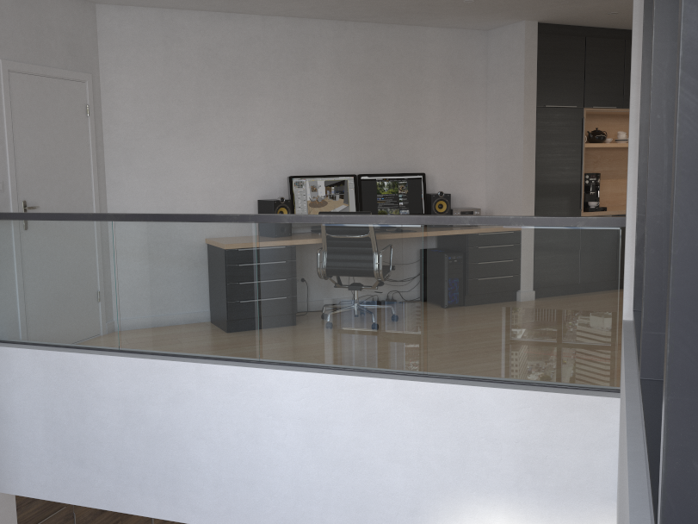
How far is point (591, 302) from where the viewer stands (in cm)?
392

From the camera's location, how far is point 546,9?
22.1ft

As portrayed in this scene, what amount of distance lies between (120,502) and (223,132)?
3259mm

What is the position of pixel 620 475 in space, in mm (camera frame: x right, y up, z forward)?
(1106, -870, 3128)

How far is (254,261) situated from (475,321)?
1345 mm

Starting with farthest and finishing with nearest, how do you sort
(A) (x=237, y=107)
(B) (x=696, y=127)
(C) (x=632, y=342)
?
1. (A) (x=237, y=107)
2. (C) (x=632, y=342)
3. (B) (x=696, y=127)

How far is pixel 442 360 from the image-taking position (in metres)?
4.22

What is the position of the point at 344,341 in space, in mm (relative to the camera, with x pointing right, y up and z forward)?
(-25, -459, 4402)

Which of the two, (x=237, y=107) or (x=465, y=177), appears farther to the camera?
(x=465, y=177)

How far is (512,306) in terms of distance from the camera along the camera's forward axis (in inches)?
160

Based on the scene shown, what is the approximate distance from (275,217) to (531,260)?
1.46 meters

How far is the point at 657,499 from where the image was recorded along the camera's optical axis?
1649 millimetres

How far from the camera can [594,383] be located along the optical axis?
3.97 metres

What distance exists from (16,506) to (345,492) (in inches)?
104

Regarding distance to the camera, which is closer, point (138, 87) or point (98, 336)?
point (98, 336)

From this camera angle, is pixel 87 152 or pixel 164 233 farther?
pixel 87 152

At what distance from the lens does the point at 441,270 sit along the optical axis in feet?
13.6

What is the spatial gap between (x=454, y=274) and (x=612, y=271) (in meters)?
0.80

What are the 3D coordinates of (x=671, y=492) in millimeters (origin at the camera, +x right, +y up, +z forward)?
(580, -414, 1378)

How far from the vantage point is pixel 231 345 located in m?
4.65

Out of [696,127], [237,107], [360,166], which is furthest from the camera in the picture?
[360,166]

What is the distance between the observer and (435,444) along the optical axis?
4188mm

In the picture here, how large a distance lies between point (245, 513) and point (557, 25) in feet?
18.0
